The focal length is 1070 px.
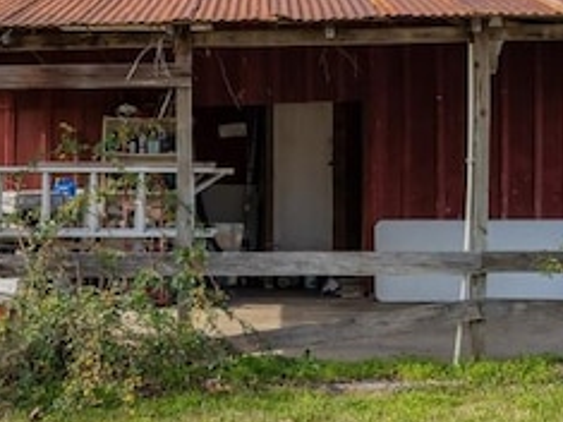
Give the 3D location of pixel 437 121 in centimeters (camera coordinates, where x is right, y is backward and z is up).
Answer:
(150, -1025, 87)

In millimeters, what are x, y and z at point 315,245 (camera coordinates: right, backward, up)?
(367, -11756, -372)

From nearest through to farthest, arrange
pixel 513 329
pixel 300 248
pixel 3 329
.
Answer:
pixel 3 329
pixel 513 329
pixel 300 248

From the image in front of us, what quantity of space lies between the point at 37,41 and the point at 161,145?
2360mm

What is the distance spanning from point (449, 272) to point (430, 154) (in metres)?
2.66

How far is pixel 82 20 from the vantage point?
759cm

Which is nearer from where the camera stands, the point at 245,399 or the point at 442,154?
the point at 245,399

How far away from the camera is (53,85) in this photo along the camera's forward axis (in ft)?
25.6

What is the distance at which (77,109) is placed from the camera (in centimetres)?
1023

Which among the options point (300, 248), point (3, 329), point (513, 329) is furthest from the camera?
point (300, 248)

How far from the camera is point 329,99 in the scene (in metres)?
10.3

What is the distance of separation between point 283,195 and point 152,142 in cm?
230

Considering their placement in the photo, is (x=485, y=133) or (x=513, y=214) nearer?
(x=485, y=133)

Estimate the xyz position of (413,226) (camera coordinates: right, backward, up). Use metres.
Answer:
(1.26, -10.24, -0.14)

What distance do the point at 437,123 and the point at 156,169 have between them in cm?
337

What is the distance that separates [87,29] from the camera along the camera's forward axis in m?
7.65

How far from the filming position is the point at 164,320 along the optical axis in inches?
281

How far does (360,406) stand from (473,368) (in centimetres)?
121

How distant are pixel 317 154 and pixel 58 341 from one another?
17.1ft

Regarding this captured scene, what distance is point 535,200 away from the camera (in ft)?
34.0

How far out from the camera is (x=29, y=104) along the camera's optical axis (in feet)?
33.8

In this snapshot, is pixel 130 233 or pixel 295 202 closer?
pixel 130 233

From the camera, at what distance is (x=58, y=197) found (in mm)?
8245
